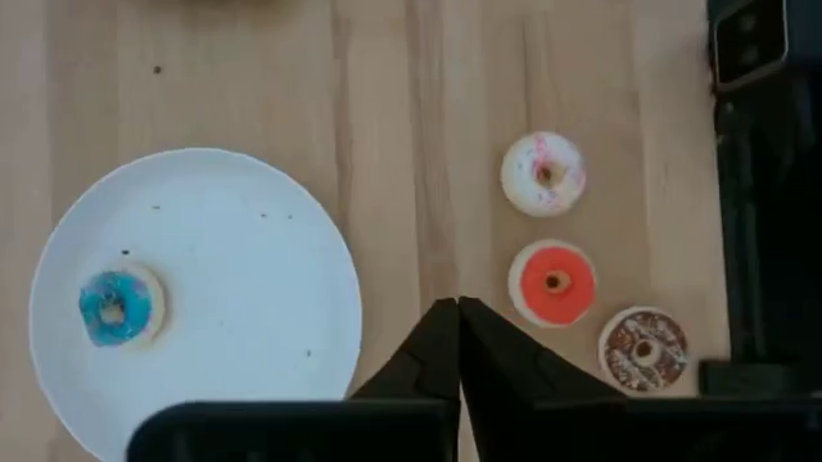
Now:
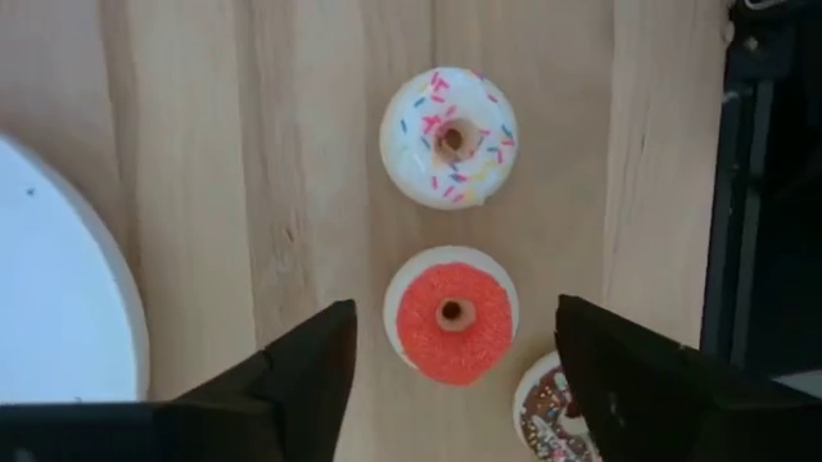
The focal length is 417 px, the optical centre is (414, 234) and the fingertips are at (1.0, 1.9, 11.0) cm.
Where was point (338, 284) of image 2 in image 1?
[474, 268]
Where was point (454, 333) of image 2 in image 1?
[555, 293]
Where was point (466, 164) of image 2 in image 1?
[557, 187]
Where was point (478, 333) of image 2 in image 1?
[572, 293]
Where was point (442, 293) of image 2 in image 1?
[548, 267]
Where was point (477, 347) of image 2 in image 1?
[572, 302]
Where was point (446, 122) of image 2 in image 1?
[542, 162]
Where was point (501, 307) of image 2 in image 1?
[586, 276]
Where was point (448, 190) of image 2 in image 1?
[548, 202]
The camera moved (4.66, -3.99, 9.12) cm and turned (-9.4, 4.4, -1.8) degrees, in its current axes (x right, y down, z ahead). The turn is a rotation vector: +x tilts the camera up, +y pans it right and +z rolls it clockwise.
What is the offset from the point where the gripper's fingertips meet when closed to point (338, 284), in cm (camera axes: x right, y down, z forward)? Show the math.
Same point in image 1: (474, 268)
Lens distortion: small
Without the rotation = (474, 268) rotated by (9.4, -4.4, 1.8) degrees = (442, 201)
Disparity in x = 442 - 338 = 104 px
Pixels from centre = 442 - 414 = 28 px
Depth = (focal length × move right - pixels from centre × move ahead) / disparity = (417 × 4.66 - 28 × 9.12) / 104 = (1943.22 - 255.36) / 104 = 1687.86 / 104 = 16.2 cm
Right of the camera = (x - centre x) × depth / focal length = (338 - 414) × 16.2 / 417 = -3.0 cm
Down from the camera = (y - centre y) × depth / focal length = (284 - 234) × 16.2 / 417 = 1.9 cm
From the fingertips = (right, down, depth) - fingertips = (-3.0, 1.9, 16.2) - (1.0, 1.9, 11.0) = (-4.0, 0.0, 5.2) cm
Would closing now pinch that exact spot? no
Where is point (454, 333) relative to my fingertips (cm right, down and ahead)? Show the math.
Same point in image 1: (555, 293)
Lens distortion: small
Without the rotation = (555, 293) rotated by (9.4, -4.4, 1.8) degrees = (518, 227)
Disparity in y = 227 - 333 = -106 px
Pixels from centre = 227 - 234 = -7 px
Depth = (focal length × move down - pixels from centre × move ahead) / disparity = (417 × (-3.99) - (-7) × 9.12) / (-106) = (-1663.83 - (-63.84)) / (-106) = -1599.99 / (-106) = 15.1 cm
Right of the camera = (x - centre x) × depth / focal length = (454 - 414) × 15.1 / 417 = 1.4 cm
Down from the camera = (y - centre y) × depth / focal length = (333 - 234) × 15.1 / 417 = 3.6 cm
From the fingertips = (right, down, depth) - fingertips = (1.4, 3.6, 15.1) - (1.0, 1.9, 11.0) = (0.4, 1.7, 4.1) cm
Would closing now pinch that exact spot? no
